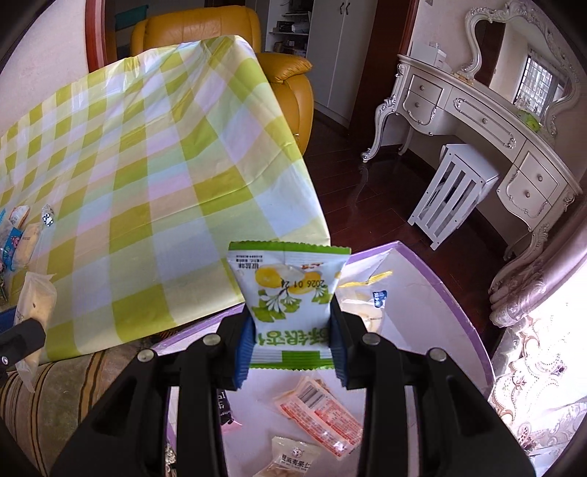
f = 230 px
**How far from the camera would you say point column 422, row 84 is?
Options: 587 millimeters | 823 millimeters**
823 millimeters

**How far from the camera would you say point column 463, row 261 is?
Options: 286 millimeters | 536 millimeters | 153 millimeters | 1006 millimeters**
1006 millimeters

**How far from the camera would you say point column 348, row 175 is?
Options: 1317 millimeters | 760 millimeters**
1317 millimeters

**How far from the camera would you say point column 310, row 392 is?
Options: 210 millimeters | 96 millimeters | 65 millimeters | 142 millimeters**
210 millimeters

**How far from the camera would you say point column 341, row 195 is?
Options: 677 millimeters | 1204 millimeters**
1204 millimeters

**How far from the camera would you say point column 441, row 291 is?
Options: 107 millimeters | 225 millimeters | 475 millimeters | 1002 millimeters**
225 millimeters

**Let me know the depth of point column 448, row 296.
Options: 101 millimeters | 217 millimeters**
217 millimeters

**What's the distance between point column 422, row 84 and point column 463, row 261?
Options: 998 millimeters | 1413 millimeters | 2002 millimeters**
998 millimeters

